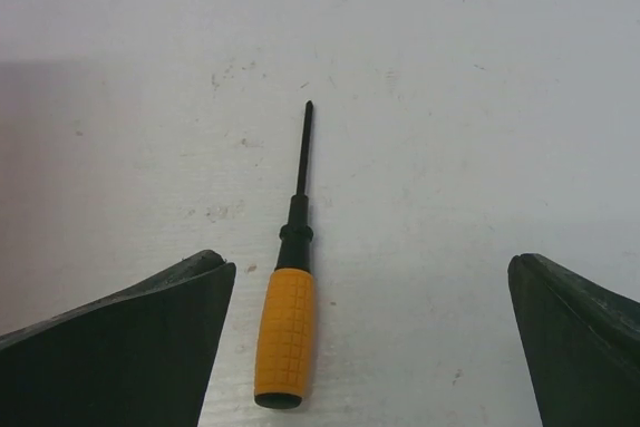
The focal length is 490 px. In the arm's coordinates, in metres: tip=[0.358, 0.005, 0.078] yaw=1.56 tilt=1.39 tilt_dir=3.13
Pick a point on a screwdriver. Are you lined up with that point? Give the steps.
Screwdriver: at (284, 329)
Where the gripper would land if lowered vertically: (369, 329)
Gap right in the picture ≈ -0.034 m
Gap up in the picture ≈ -0.005 m
Picture right, in the arm's axes = (cos(yaw), sin(yaw)) = (cos(1.56), sin(1.56)) = (0.011, 1.000)
Picture up, in the arm's axes = (-sin(yaw), cos(yaw)) = (-1.000, 0.011)
Move = gap right × picture right + gap up × picture up = -0.034 × (0.011, 1.000) + (-0.005) × (-1.000, 0.011) = (0.005, -0.034) m
Target = tip + move = (0.358, 0.005) + (0.005, -0.034) = (0.363, -0.029) m
Length of the move = √(0.005² + (-0.034)²) = 0.034 m
Lined up (within 0.02 m)? 0.034 ≥ 0.02, so no
